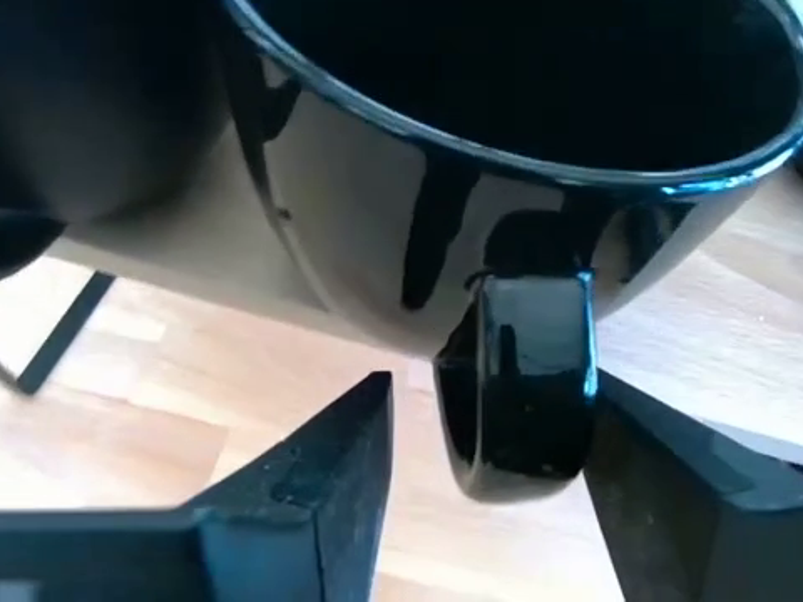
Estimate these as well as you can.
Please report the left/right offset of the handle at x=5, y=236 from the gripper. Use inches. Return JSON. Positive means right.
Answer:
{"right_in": -4.0}
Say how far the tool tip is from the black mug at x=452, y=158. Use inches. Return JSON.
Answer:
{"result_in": 2.2}
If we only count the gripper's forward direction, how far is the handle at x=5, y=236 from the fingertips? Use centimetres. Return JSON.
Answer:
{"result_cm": 1.8}
